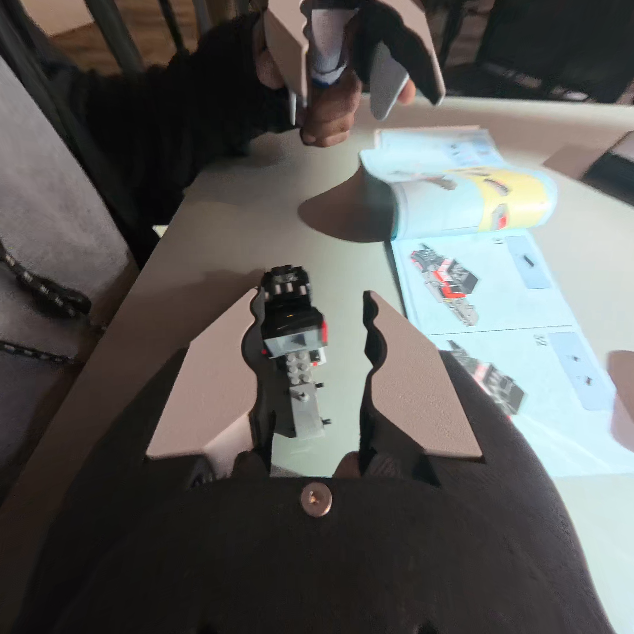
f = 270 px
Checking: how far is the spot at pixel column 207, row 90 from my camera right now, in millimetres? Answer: Estimated at 261 millimetres.
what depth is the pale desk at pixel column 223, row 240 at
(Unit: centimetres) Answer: That's 25.9 centimetres.
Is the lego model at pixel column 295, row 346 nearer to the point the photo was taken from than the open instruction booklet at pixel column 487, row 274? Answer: Yes
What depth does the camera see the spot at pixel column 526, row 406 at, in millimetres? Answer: Somewhere near 179 millimetres.
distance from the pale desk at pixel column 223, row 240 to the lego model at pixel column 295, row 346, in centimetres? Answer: It's about 14.6 centimetres.
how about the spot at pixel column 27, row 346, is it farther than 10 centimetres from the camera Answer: Yes
